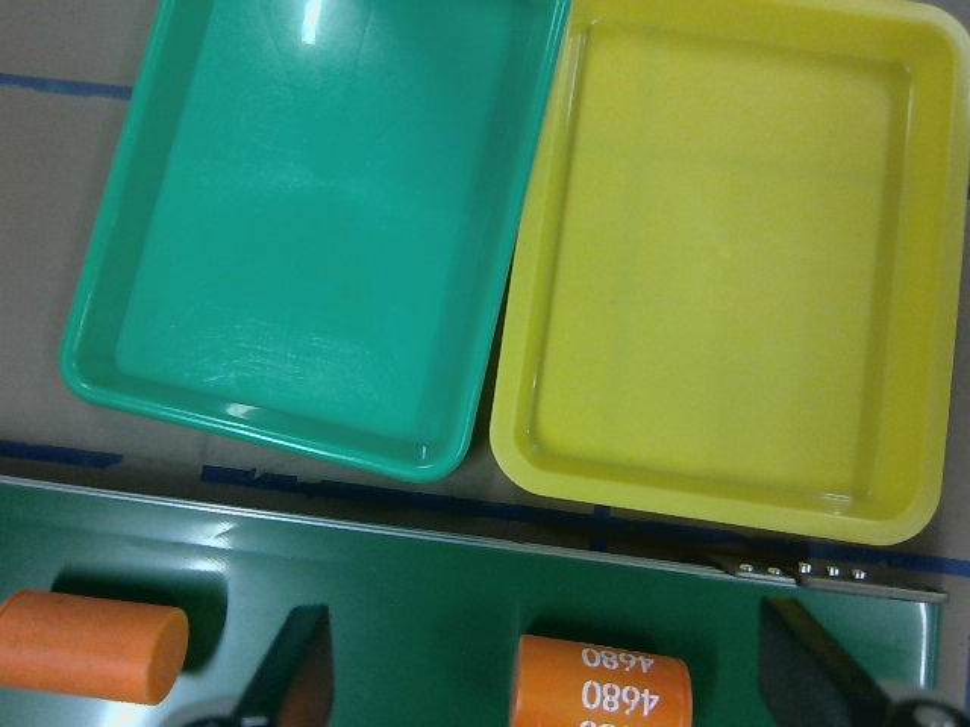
If I wanted my jaws lined up with the shallow yellow plastic tray at column 732, row 317, how far would I slide sideways?
(A) left: 13.9 cm
(B) right: 13.9 cm
(B)
Along the gripper's pointing direction, would the orange cylinder at column 65, row 644 lie beyond a 28 cm advance?
(A) No
(B) Yes
(A)
camera to the shallow yellow plastic tray at column 732, row 317 distance pls
(A) 423.2 cm
(B) 198.7 cm
(C) 43.8 cm
(D) 93.3 cm
(C)
In the wrist image, what vertical offset does the shallow yellow plastic tray at column 732, row 317 have from the end effector's pointing axis?
(A) down: 5.5 cm
(B) up: 5.5 cm
(B)
To aim at the orange cylinder at column 65, row 644, where should the TCP go, across and up or down?
(A) right: 21.5 cm and up: 9.6 cm
(B) right: 21.5 cm and down: 9.6 cm
(C) left: 21.5 cm and down: 9.6 cm
(D) left: 21.5 cm and up: 9.6 cm
(C)
